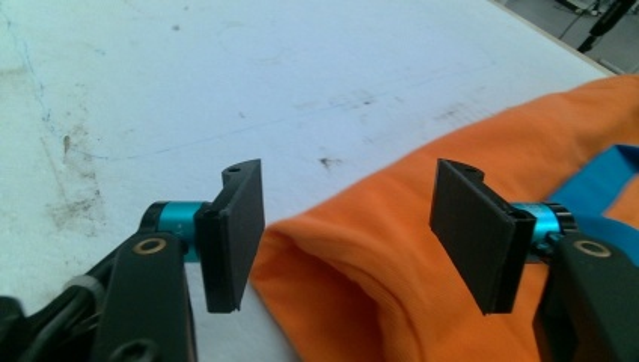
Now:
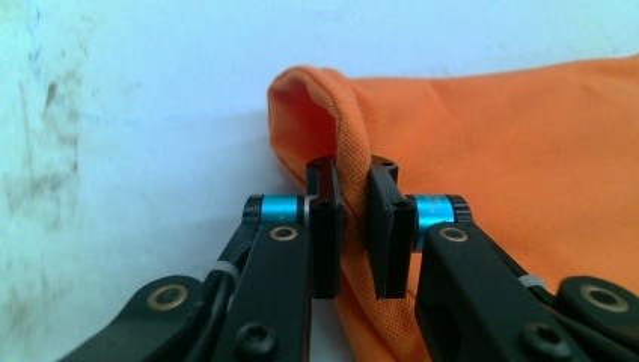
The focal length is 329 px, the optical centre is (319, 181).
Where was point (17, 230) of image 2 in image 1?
[66, 240]
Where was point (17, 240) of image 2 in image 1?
[68, 247]
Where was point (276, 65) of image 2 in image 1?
[235, 104]
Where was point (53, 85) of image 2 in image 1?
[66, 137]
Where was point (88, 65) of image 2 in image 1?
[90, 120]
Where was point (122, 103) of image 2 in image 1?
[123, 144]
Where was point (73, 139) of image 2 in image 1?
[91, 175]
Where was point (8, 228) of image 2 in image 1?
[59, 240]
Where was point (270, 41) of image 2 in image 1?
[227, 86]
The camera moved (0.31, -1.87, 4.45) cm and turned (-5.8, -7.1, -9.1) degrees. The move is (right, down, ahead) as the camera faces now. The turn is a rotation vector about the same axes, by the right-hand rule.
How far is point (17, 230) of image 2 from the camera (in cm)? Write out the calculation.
Match in image 1: (66, 240)
Lens distortion: small
Without the rotation = (66, 240) rotated by (5.8, 7.1, 9.1) degrees = (124, 169)
Disparity in x = 124 - 17 = 107 px
Pixels from centre = 124 - 319 = -195 px
Depth = (focal length * move right - pixels from centre * move ahead) / disparity = (329 * 0.31 - (-195) * 4.45) / 107 = (101.99 - (-867.75)) / 107 = 969.74 / 107 = 9.1 cm
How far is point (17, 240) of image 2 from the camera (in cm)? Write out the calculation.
Match in image 1: (68, 247)
Lens distortion: small
Without the rotation = (68, 247) rotated by (5.8, 7.1, 9.1) degrees = (125, 175)
Disparity in x = 125 - 17 = 108 px
Pixels from centre = 125 - 319 = -194 px
Depth = (focal length * move right - pixels from centre * move ahead) / disparity = (329 * 0.31 - (-194) * 4.45) / 108 = (101.99 - (-863.3)) / 108 = 965.29 / 108 = 8.9 cm
